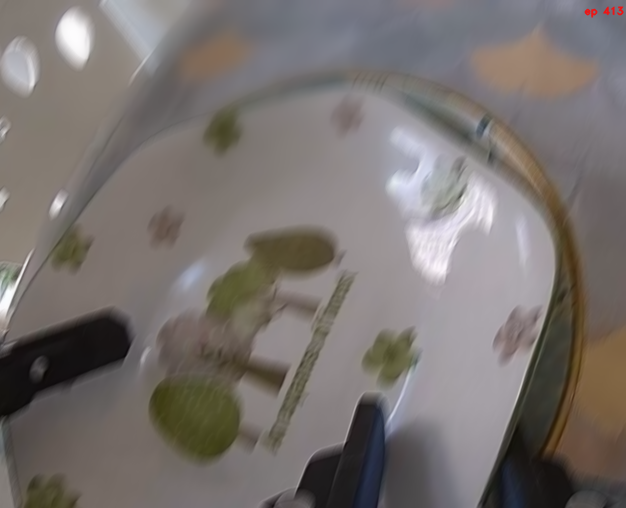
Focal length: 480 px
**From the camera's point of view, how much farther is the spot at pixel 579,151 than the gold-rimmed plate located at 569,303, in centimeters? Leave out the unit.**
5.9

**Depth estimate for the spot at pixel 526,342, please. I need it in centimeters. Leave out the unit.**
9.9

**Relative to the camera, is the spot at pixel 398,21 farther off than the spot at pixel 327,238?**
yes

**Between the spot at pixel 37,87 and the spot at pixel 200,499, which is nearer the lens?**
spot at pixel 200,499

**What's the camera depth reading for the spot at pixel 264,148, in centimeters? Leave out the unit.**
18.5

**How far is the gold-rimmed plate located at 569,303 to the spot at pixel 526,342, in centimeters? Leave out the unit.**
1.8

